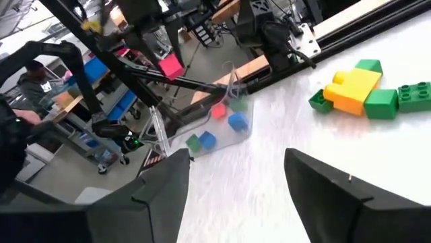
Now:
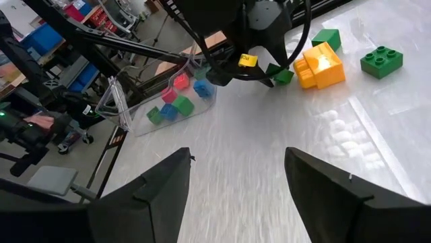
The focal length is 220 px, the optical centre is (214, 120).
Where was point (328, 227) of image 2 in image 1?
on the gripper
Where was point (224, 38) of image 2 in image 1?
[258, 67]
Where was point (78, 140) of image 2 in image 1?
[116, 161]
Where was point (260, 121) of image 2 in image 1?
hidden
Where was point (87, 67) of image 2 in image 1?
[127, 94]
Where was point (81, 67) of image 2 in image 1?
[121, 94]
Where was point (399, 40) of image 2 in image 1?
out of view
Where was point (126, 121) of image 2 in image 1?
[165, 148]
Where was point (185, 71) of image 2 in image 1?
[223, 103]
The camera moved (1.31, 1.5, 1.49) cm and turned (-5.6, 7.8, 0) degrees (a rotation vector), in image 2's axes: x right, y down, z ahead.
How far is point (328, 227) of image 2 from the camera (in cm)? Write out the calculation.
Match in image 1: it moves with the camera, so can't triangulate
Depth ≈ 7.2 cm
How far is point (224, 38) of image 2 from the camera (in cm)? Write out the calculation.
Match in image 1: (258, 67)
Lens distortion: small
Without the rotation = (258, 67) rotated by (5.6, -7.8, 0) degrees = (228, 45)
Disparity in y = 45 - 38 = 7 px, too small to triangulate
Depth ≈ 58.6 cm
